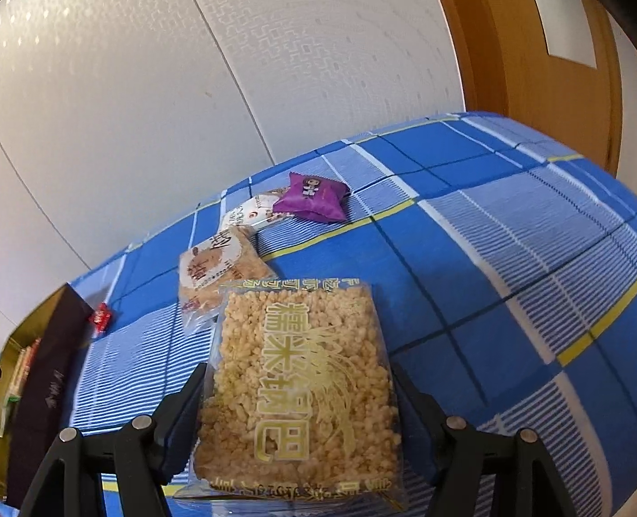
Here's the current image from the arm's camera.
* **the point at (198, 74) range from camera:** 28.5 cm
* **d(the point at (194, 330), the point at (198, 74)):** 33.1 cm
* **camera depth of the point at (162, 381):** 15.1 cm
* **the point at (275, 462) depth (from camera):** 6.8 cm
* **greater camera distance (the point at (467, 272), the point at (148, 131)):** the point at (148, 131)
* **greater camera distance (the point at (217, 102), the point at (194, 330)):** the point at (217, 102)
